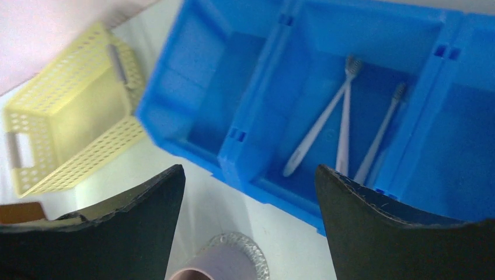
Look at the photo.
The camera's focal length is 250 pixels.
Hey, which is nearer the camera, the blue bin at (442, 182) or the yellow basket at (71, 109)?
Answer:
That would be the blue bin.
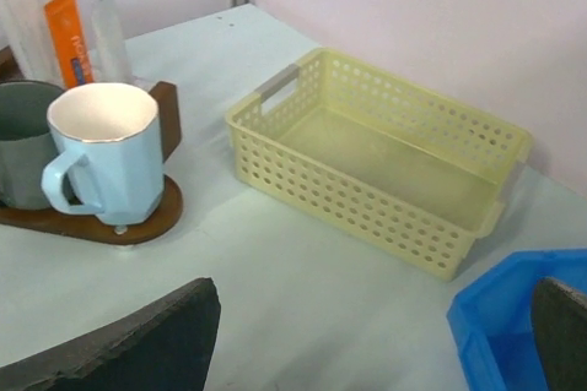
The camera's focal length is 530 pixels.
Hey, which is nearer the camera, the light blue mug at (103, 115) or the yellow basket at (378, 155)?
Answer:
That would be the light blue mug.
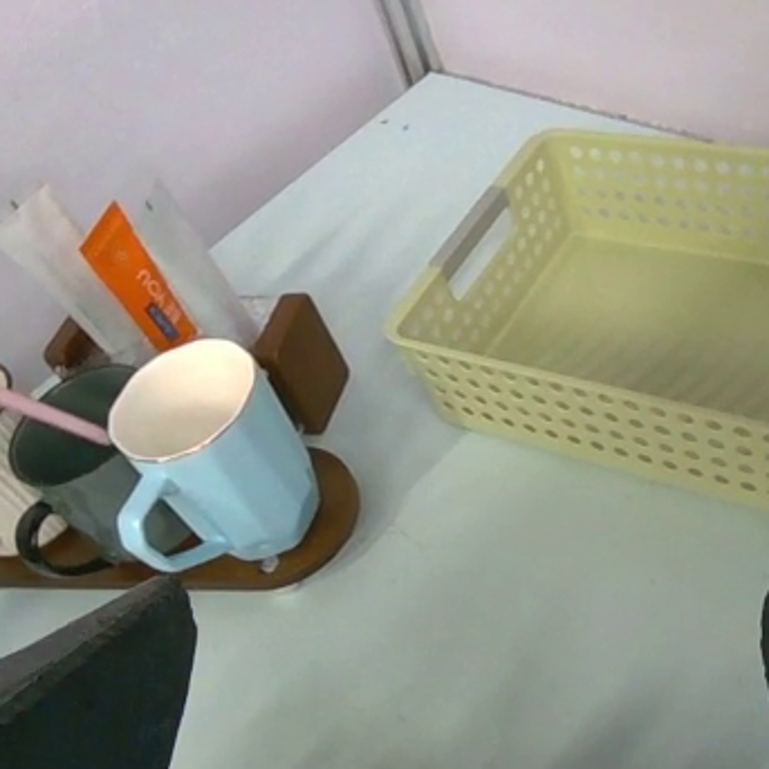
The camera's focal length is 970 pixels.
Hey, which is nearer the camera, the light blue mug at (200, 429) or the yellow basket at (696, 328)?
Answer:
That would be the light blue mug.
